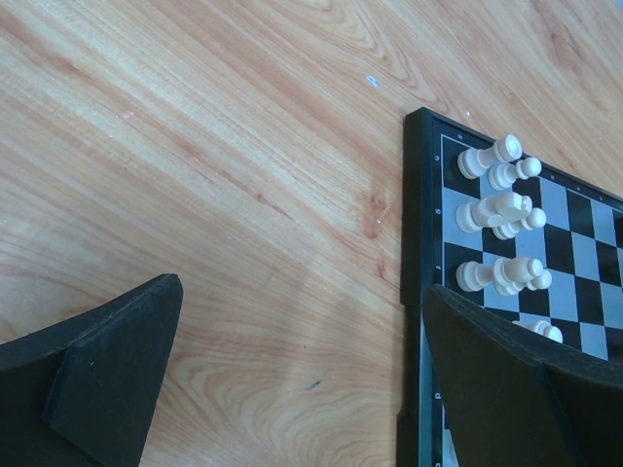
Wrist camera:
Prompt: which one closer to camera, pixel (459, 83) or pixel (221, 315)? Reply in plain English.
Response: Pixel (221, 315) is closest.

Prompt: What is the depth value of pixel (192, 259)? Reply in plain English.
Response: Somewhere near 17.1 cm.

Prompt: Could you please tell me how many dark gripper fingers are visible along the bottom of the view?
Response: Two gripper fingers

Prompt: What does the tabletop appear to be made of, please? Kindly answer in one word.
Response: Wood

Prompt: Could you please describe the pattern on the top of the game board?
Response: Black and grey checkered squares

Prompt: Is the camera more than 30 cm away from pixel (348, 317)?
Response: No.

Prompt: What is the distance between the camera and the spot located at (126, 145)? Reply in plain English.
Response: Looks like 16.6 cm.

